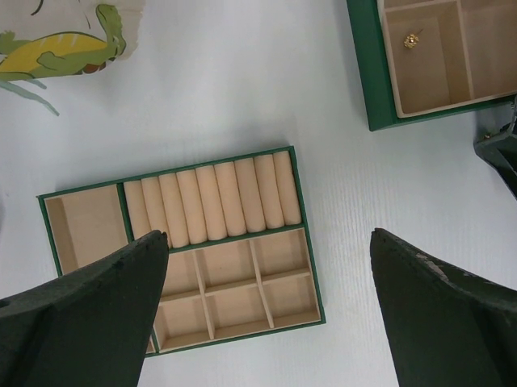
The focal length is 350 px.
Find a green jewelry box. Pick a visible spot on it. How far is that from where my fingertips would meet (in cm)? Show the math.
Where the fingertips would meet: pixel (267, 238), depth ≈ 14.9 cm
Green jewelry box: pixel (224, 205), depth ≈ 29.2 cm
Ahead = object depth - fingertip depth = 29.2 - 14.9 = 14.3 cm
Right of the fingertips ≈ -3.7 cm
Down from the fingertips ≈ -1.0 cm
Straight-line distance = √(ahead² + right² + down²) = √(14.3² + (-3.7)² + (-1.0)²) = 14.8 cm
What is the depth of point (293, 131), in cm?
30.7
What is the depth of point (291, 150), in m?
0.29
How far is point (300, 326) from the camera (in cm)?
30.1
